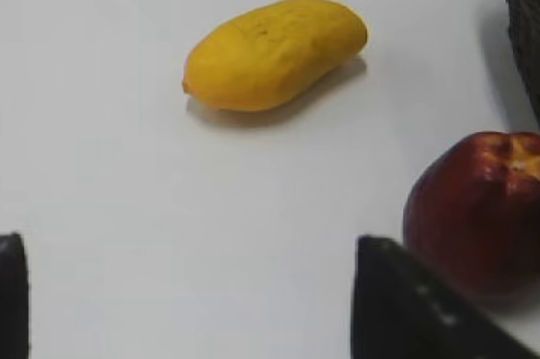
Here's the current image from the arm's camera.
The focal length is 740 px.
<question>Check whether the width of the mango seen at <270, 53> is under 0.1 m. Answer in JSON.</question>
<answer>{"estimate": true}</answer>
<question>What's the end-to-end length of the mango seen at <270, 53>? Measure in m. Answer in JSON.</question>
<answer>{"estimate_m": 0.113}</answer>
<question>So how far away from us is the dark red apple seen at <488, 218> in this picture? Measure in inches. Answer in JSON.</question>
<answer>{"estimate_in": 13.4}</answer>
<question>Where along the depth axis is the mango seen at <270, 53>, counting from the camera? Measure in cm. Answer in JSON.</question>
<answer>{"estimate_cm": 43.7}</answer>
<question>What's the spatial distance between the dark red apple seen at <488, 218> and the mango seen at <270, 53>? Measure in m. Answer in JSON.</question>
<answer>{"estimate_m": 0.153}</answer>
